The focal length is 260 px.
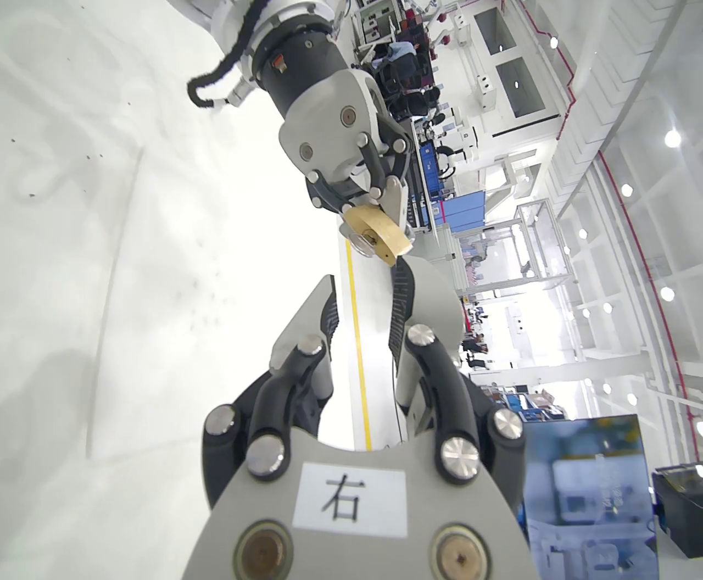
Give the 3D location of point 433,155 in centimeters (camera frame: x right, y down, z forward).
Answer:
(85.3, -133.9, 292.4)

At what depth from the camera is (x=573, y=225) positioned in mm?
5770

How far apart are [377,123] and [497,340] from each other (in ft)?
22.026

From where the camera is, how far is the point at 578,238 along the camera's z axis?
566.3cm

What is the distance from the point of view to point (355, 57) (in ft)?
12.882

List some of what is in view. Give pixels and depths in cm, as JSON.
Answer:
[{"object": "keyhole", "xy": [370, 236], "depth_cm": 18.0}]

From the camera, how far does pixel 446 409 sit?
0.065 metres

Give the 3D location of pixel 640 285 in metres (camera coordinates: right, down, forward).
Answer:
(4.619, 0.187, 4.019)

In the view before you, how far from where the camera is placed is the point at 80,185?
20.7cm

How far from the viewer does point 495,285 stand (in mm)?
2863

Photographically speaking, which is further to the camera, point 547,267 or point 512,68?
point 512,68

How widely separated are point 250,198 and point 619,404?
7.132m

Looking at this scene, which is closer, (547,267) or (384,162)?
(384,162)

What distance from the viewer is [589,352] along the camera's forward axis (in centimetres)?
546.1

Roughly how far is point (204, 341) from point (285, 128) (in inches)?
9.36

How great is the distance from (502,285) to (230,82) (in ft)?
10.050

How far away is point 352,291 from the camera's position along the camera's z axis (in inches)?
89.93

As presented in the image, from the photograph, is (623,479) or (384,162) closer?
(384,162)
